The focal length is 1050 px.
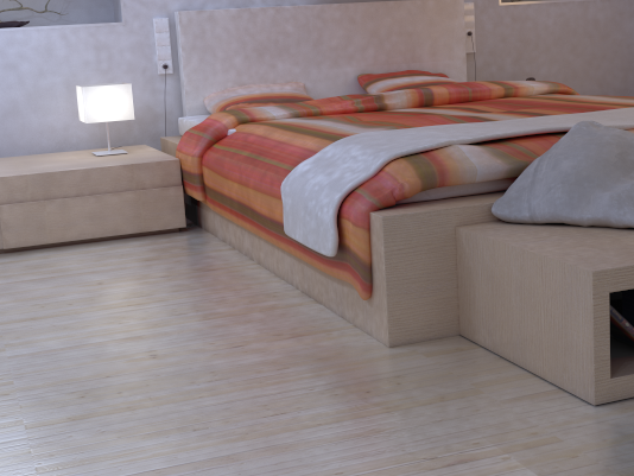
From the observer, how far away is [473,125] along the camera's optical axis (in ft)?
11.4

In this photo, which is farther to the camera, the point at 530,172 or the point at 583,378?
the point at 530,172

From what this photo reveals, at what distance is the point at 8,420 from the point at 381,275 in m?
1.00

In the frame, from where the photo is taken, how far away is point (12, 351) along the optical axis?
3027 millimetres

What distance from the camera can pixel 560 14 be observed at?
627 centimetres

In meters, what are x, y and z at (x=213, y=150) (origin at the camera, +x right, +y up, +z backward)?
(-0.43, 0.37, -4.39)

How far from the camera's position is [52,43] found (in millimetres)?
5325

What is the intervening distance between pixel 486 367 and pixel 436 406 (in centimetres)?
29

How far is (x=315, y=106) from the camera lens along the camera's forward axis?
186 inches

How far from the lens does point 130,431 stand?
235cm

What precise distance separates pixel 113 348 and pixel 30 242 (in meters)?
1.67

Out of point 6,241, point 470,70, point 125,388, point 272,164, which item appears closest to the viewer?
point 125,388

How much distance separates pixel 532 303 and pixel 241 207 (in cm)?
169

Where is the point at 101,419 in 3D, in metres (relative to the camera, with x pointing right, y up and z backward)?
(-0.49, -0.42, -2.43)

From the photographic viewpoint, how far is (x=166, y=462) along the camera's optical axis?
7.09ft

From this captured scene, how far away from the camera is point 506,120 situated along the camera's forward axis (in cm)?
358

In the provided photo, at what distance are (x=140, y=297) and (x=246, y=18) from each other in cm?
239

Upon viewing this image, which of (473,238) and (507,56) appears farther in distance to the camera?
(507,56)

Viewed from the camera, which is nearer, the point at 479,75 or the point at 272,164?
the point at 272,164

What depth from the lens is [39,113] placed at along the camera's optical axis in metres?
5.36

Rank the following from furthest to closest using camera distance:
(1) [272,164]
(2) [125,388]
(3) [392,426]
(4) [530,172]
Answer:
(1) [272,164]
(4) [530,172]
(2) [125,388]
(3) [392,426]

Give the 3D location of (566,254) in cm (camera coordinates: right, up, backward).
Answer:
(58, -4, -242)

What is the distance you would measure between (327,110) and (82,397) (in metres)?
2.37
